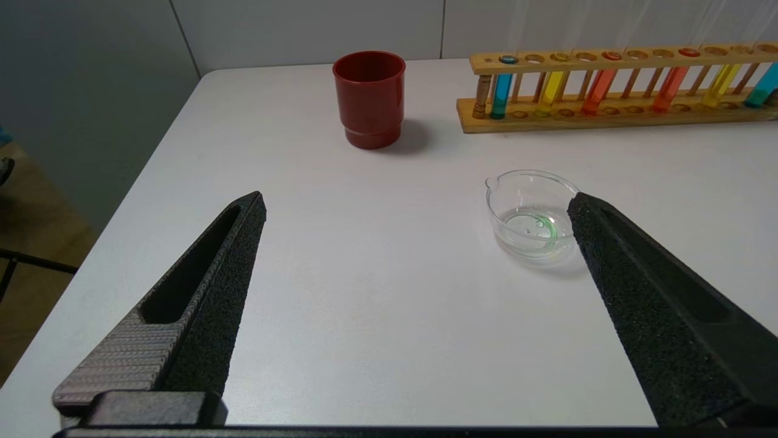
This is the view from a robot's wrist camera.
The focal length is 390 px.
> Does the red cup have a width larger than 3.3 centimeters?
yes
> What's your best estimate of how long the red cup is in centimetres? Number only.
11.6
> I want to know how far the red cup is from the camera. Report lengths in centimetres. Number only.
47.9
